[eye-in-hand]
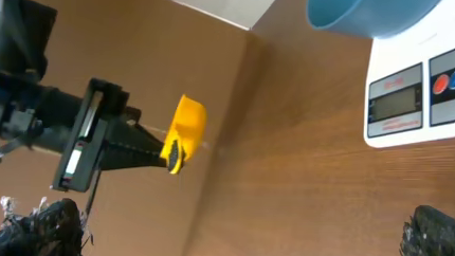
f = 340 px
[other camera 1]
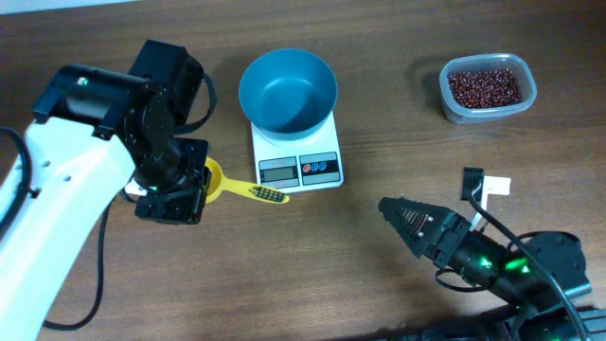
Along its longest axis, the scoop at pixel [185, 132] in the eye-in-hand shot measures 6.9 cm.
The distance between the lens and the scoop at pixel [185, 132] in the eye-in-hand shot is 31.1 cm.
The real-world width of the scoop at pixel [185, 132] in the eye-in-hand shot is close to 3.2 cm.
